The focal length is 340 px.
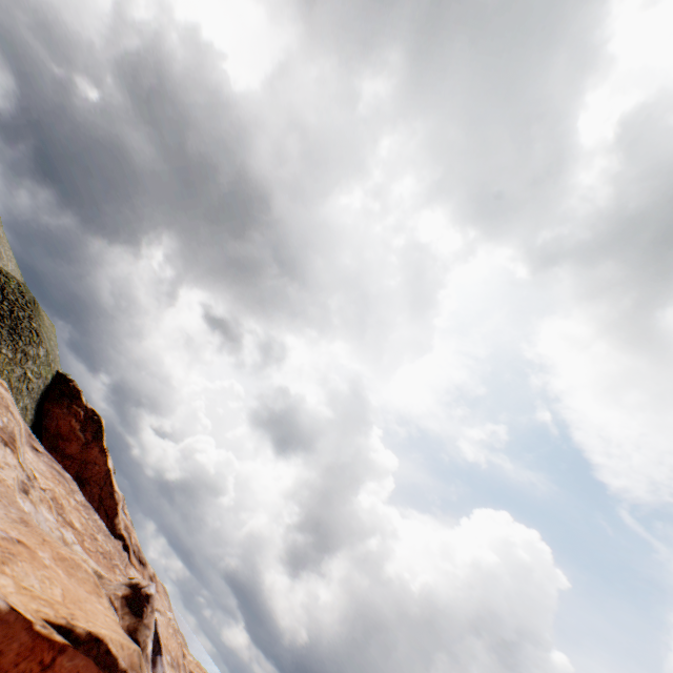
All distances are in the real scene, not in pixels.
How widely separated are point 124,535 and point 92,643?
167ft

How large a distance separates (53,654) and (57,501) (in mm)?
26818

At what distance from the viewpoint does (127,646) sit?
35.3 ft

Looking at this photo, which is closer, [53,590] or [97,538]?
[53,590]

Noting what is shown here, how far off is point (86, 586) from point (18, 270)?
299ft

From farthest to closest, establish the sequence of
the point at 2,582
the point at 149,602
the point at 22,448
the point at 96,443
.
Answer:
the point at 96,443 → the point at 149,602 → the point at 22,448 → the point at 2,582

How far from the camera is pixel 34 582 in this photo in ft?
33.2

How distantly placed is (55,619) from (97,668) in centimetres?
183

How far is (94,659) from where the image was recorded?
9234mm

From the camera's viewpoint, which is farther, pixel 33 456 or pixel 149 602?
pixel 33 456

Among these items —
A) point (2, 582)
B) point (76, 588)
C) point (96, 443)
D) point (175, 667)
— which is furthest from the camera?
point (96, 443)

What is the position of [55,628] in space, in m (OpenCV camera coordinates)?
(-7.45, 7.73, 8.91)

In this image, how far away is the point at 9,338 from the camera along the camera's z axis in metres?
40.5

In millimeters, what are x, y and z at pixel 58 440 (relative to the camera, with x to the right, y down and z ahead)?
(-37609, 14005, 45500)

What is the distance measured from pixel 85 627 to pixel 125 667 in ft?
6.54

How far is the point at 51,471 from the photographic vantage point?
31.9 meters

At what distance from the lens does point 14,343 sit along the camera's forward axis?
40750mm

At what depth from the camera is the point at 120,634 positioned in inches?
440

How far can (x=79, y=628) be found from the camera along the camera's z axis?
9305 millimetres

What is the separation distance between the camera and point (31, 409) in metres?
42.4

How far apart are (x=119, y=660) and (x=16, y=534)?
17.9ft

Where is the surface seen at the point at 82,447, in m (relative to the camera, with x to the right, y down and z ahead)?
(-35.21, 15.38, 46.66)

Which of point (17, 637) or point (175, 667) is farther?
point (175, 667)
